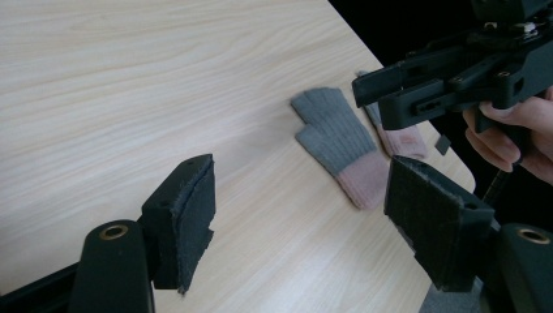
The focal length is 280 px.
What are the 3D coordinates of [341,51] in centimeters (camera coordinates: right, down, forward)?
(10.2, -16.7, 44.8)

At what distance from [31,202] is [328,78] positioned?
34.6 centimetres

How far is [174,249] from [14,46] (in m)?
0.267

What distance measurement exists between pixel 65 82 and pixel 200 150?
121mm

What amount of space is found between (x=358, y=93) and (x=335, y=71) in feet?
0.652

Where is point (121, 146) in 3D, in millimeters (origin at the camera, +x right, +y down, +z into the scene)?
(-126, -8, 230)

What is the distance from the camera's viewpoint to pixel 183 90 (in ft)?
0.921

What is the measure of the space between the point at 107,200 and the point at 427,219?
0.695 ft

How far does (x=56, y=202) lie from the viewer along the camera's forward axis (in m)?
0.194

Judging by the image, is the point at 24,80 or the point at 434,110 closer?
the point at 434,110

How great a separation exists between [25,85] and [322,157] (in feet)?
0.883

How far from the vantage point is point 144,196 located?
0.724ft

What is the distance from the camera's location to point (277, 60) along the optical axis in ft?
1.201

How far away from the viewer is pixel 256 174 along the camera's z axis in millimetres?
277

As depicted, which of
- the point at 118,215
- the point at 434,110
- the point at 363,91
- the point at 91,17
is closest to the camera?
the point at 434,110

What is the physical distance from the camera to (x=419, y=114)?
7.00 inches

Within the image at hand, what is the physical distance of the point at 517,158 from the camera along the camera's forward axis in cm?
21.4

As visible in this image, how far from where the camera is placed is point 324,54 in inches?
16.60

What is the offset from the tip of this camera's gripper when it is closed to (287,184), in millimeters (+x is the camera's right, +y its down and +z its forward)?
(1, 21, 174)

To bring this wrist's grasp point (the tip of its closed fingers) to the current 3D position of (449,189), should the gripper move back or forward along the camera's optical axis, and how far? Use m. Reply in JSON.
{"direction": "back", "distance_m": 0.040}

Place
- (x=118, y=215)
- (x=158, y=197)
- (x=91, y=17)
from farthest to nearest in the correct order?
(x=91, y=17)
(x=118, y=215)
(x=158, y=197)

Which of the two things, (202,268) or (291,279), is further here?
(291,279)

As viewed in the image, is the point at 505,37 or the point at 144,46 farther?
the point at 144,46

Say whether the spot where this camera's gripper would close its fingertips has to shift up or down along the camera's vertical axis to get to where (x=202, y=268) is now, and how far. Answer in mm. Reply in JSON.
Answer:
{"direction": "down", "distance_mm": 78}

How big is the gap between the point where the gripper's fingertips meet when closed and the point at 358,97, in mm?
146

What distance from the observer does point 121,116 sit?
0.241m

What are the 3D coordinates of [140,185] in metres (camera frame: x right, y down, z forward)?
(-0.108, 0.023, 0.223)
